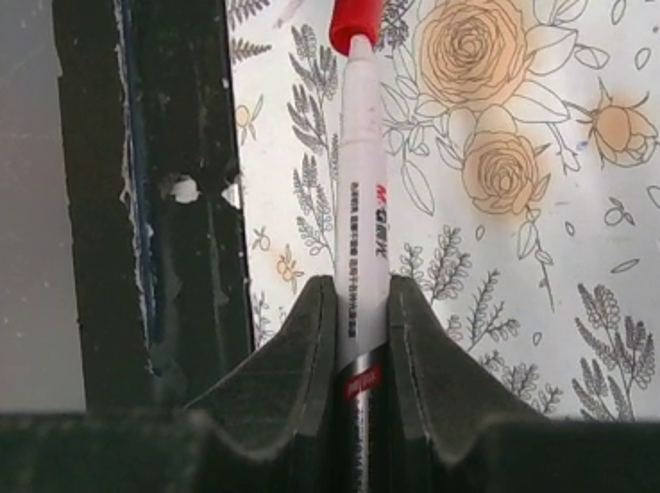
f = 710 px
What's the distance between point (526,290) and point (274,379)?
A. 14.1 centimetres
B. 66.1 centimetres
C. 143.0 centimetres
D. 30.5 centimetres
Answer: A.
how far between point (319,217) and point (356,315)
A. 14.2 centimetres
B. 6.7 centimetres
C. 30.0 centimetres
D. 63.4 centimetres
Answer: A.
Let me know the depth of point (165,75).
A. 58.8 centimetres
B. 202.3 centimetres
C. 109.1 centimetres
D. 31.7 centimetres
Answer: D.
